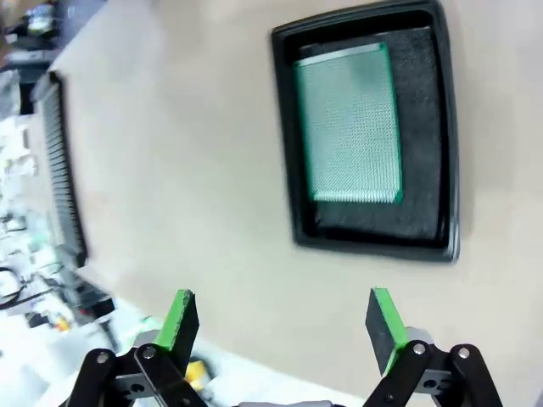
Query: Please compare pixel (448, 296) and pixel (434, 52) and say which is nearer to the camera.
Result: Pixel (434, 52).
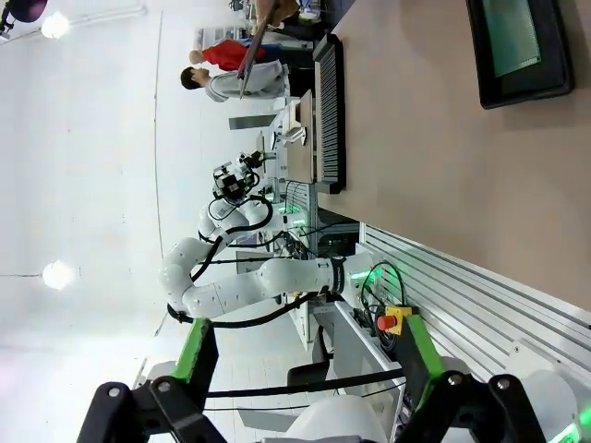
Query: Please compare pixel (138, 193) and pixel (301, 182) and say which is nearer to the camera.
Result: Pixel (301, 182).
